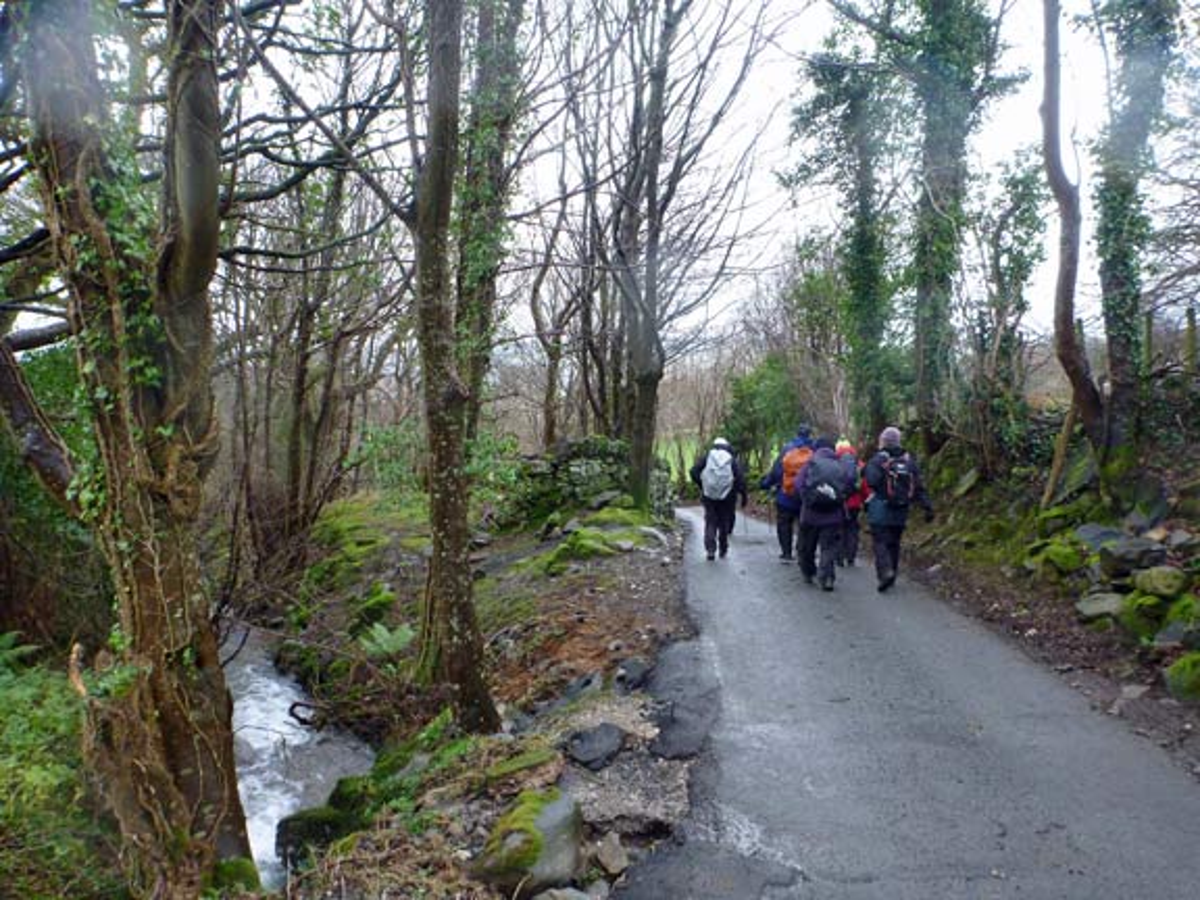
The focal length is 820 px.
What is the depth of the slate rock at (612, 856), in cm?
438.3
